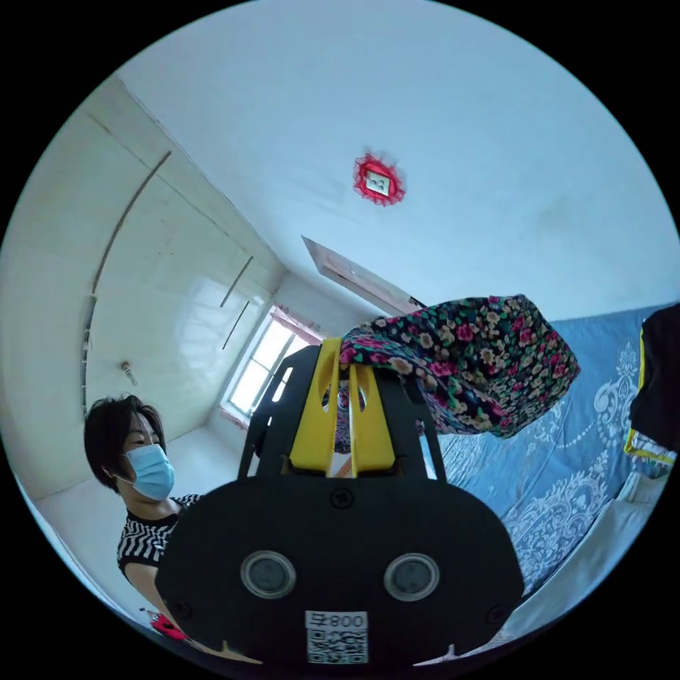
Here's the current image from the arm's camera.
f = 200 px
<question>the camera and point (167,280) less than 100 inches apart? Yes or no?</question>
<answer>Yes.</answer>
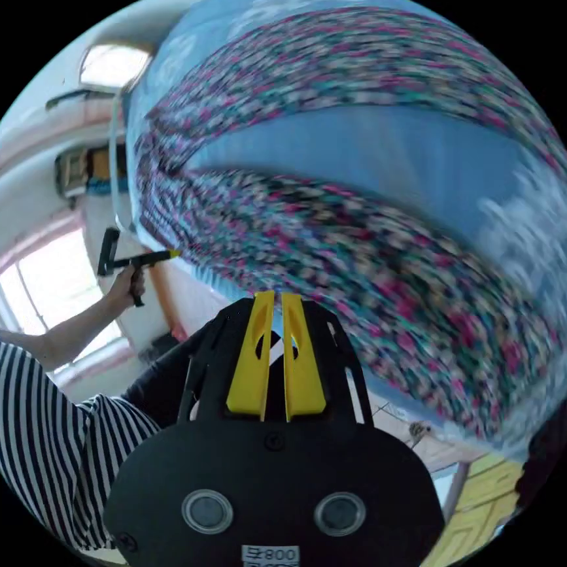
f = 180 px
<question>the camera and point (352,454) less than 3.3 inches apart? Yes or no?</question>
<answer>Yes.</answer>
